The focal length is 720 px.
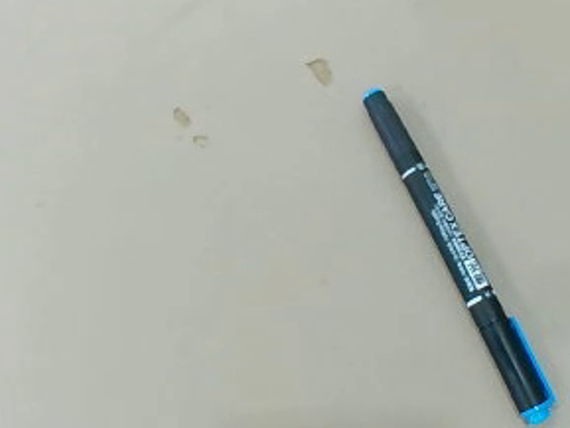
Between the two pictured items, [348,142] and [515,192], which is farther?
[348,142]

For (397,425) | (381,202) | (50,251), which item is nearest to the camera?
(397,425)

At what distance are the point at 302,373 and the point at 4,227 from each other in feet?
0.48

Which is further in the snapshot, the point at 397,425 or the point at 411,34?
the point at 411,34

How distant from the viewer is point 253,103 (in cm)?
28.0

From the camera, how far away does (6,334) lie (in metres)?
0.28

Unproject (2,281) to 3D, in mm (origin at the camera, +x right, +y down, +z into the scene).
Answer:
(-122, 26, 291)

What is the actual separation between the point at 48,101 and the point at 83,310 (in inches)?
3.79

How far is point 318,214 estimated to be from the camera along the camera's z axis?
0.26 metres

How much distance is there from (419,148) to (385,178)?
0.02 m

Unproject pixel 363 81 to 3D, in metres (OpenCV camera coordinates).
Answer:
(0.029, -0.051, 0.270)

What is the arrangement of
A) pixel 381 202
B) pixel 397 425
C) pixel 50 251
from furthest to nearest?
pixel 50 251 → pixel 381 202 → pixel 397 425

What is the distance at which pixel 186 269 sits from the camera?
27.0 cm

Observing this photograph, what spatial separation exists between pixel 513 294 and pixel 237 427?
0.11 m

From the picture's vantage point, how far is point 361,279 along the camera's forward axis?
0.827 ft

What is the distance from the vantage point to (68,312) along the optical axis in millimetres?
279

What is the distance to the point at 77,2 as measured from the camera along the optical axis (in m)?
0.32

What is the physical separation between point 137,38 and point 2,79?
7.0 centimetres

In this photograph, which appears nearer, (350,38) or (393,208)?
(393,208)

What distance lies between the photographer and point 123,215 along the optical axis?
0.28 meters

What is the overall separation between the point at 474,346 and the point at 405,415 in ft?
0.11

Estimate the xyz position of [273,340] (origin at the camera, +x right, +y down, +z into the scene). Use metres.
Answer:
(-0.005, 0.045, 0.255)

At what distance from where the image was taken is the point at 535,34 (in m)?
0.26
